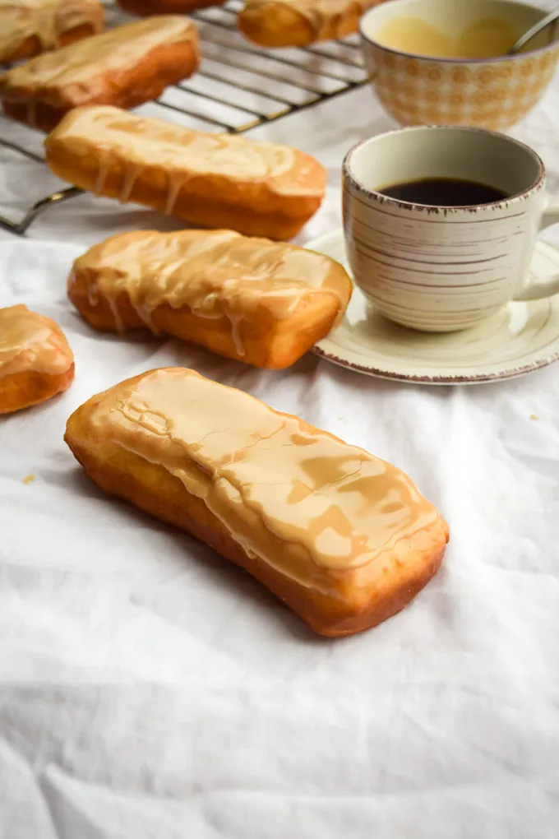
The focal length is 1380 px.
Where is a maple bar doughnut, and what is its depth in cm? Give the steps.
Location: (265, 495)
Edge pixels: (88, 401), (427, 579)
Span in pixels = sqrt((427 - 88)^2 + (579 - 401)^2) = 383 px
True span ≈ 12.8 cm
Distance from the camera = focal length * true span / span in pixels = 1380 * 12.8 / 383 = 46.1 cm
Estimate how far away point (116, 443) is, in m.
0.487
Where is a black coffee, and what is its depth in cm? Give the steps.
Location: (445, 193)
Edge pixels: (380, 190), (507, 197)
Span in pixels = sqrt((507 - 380)^2 + (197 - 190)^2) = 127 px
True span ≈ 5.3 cm
Distance from the camera = focal length * true span / span in pixels = 1380 * 5.3 / 127 = 57.6 cm
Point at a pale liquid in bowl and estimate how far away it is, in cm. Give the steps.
Location: (448, 44)
Edge pixels: (375, 37), (517, 39)
Span in pixels = sqrt((517 - 375)^2 + (39 - 37)^2) = 142 px
True span ≈ 7.3 cm
Distance from the camera = focal length * true span / span in pixels = 1380 * 7.3 / 142 = 70.9 cm
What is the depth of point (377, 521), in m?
0.448
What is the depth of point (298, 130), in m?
0.752
